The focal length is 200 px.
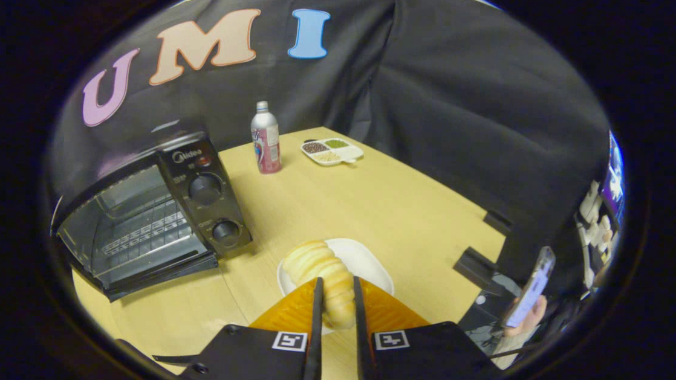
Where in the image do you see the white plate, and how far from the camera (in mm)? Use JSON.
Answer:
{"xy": [364, 262], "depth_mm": 264}

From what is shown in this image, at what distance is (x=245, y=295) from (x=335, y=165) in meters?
0.394

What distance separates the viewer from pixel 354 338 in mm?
167

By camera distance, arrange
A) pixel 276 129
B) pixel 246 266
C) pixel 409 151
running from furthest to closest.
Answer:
pixel 409 151, pixel 276 129, pixel 246 266

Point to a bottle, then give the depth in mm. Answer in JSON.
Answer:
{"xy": [265, 138], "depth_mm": 415}

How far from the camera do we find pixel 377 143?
92.9 cm

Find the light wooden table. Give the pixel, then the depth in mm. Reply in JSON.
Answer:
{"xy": [371, 200], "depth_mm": 392}

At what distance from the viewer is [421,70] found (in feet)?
1.938

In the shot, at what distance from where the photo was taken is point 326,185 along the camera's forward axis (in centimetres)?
43.3

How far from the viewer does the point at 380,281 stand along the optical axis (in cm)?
23.4

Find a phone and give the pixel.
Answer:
(533, 286)

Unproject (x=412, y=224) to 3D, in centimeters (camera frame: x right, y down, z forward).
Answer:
(13.5, 7.0, 33.8)

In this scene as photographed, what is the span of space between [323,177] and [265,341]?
419 mm

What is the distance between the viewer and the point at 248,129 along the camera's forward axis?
0.627 m

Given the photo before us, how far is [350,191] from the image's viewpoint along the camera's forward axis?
1.371 ft

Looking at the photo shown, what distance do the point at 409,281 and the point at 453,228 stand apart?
161mm

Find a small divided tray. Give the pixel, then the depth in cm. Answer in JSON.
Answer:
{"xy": [332, 150], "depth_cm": 55.8}

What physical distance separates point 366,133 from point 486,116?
55.8cm

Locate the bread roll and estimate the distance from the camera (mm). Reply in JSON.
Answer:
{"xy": [324, 276], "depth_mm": 139}

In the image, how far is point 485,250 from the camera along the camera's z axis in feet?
0.898

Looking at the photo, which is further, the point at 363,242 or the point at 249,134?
the point at 249,134

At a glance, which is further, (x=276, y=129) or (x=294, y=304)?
(x=276, y=129)

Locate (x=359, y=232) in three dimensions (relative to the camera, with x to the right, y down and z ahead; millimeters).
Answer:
(36, 82, 323)
